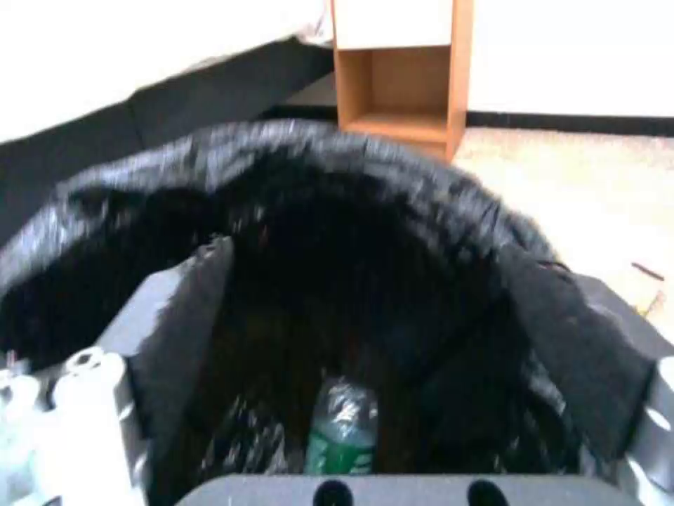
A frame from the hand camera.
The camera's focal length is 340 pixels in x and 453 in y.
(1) camera to point x=228, y=213 distance pls
A) 0.19 meters
B) 0.13 meters
Solution: A
(2) Which is nearer in depth, point x=74, y=44 or point x=53, y=251?
A) point x=53, y=251
B) point x=74, y=44
Solution: A
(3) What's the camera's distance to point x=616, y=53?
A) 0.55 meters
B) 0.15 meters
C) 1.06 meters
D) 0.28 meters
Solution: C
(4) From this vantage point, how far off is point x=375, y=80?
A) 1.38 meters
B) 6.28 meters
C) 2.94 meters
D) 13.39 meters
Solution: A
